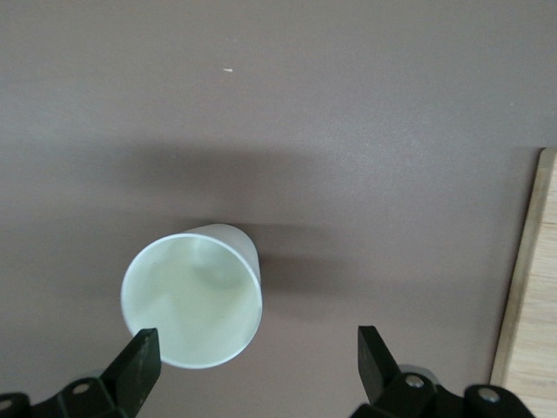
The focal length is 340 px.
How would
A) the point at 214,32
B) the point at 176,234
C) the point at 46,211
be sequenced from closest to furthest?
the point at 176,234, the point at 214,32, the point at 46,211

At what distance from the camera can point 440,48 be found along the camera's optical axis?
9.00 inches

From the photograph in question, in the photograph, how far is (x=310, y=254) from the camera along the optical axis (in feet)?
0.833

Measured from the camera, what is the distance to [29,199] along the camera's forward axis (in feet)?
0.841

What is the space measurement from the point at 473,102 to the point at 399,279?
13.7 centimetres

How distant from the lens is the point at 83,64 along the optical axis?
0.240m

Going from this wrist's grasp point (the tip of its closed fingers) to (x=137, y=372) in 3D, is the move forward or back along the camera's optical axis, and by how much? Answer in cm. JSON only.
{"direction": "back", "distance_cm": 3.8}

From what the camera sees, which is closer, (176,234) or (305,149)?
(176,234)

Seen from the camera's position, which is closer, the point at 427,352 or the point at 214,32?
the point at 214,32

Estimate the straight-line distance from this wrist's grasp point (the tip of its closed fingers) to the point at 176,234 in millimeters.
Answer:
65

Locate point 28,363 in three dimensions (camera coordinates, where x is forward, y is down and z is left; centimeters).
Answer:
(27.7, 12.7, 21.0)

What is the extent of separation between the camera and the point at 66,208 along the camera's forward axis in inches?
10.09

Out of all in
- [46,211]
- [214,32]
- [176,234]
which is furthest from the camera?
[46,211]

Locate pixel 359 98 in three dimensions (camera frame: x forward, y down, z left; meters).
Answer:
(0.236, -0.078, -0.056)

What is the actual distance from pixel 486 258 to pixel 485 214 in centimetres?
3.3

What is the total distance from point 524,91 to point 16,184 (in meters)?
0.376

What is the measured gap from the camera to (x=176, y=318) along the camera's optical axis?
0.207m

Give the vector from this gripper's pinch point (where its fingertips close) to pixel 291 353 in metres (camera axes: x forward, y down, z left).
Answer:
(0.103, 0.054, -0.020)

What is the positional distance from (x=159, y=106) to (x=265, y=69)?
8.0 cm

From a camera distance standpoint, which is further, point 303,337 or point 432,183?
point 303,337

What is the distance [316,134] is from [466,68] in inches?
4.40

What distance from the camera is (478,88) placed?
232 millimetres

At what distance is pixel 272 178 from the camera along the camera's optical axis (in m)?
0.247

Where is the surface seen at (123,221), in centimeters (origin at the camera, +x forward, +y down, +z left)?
(25.6, 0.9, 12.0)

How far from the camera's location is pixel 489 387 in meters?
0.096

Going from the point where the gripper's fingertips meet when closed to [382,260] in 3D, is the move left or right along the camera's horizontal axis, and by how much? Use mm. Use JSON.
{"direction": "right", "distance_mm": 87}

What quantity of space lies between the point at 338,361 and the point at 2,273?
0.277m
